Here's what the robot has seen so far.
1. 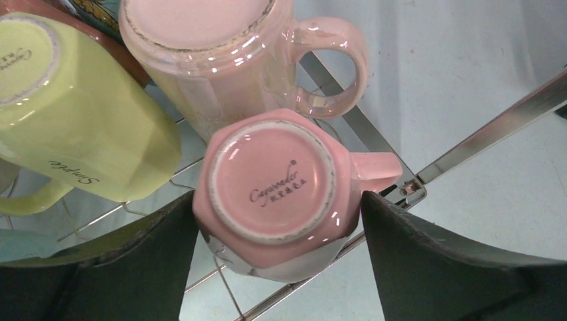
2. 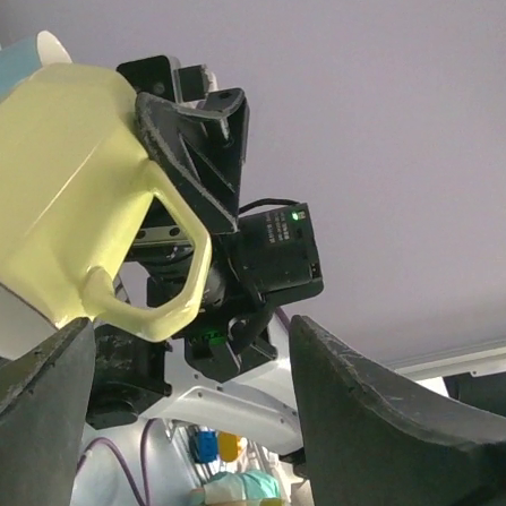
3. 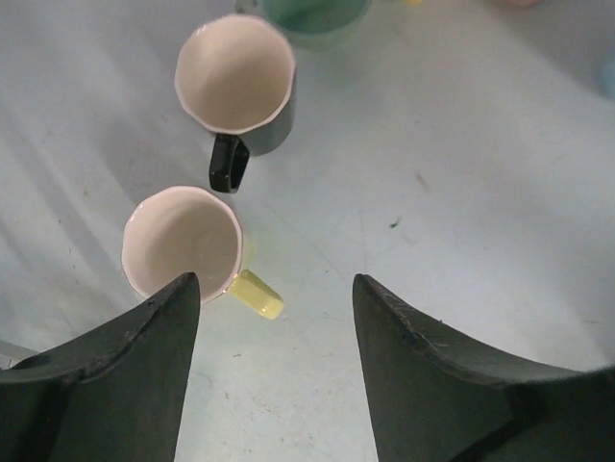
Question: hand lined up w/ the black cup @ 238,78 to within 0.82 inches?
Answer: no

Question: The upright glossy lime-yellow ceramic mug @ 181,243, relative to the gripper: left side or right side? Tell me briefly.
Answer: Hmm, left.

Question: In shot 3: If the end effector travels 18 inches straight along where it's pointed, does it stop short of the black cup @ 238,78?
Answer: no

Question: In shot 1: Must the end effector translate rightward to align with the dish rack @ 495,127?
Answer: yes

